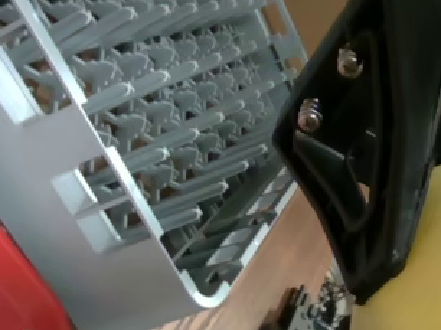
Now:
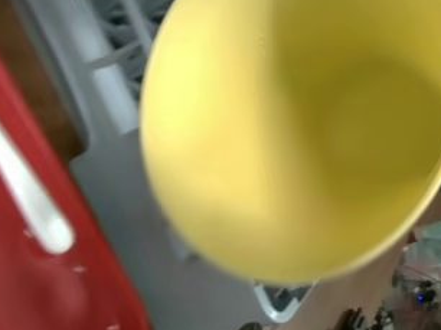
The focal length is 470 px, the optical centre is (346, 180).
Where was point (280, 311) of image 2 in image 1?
[209, 296]
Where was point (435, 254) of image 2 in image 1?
hidden
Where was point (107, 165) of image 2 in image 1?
[3, 158]
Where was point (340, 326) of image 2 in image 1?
[283, 305]
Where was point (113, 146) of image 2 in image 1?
[8, 137]
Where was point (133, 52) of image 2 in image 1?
[22, 33]
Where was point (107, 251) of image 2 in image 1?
[13, 251]
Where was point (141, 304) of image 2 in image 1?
[59, 304]
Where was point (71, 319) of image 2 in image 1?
out of view
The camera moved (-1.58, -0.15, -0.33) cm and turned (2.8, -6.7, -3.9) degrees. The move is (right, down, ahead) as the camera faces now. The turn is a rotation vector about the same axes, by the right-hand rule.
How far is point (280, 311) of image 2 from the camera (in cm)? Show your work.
Match in image 1: (209, 296)
Lens distortion: small
Corrected for the turn = (209, 296) rotated by (-2.8, 6.7, 3.9) degrees = (257, 309)
Shift in x = 257 − 280 = -23 px
Pixels from centre = 257 − 346 = -89 px
Depth = (focal length × move right − pixels from centre × move ahead) / shift = (470 × (-1.58) − (-89) × (-0.33)) / (-23) = (-742.6 − 29.37) / (-23) = -771.97 / (-23) = 33.6 cm
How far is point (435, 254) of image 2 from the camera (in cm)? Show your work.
Match in image 1: hidden, so can't triangulate
Depth ≈ 243.7 cm
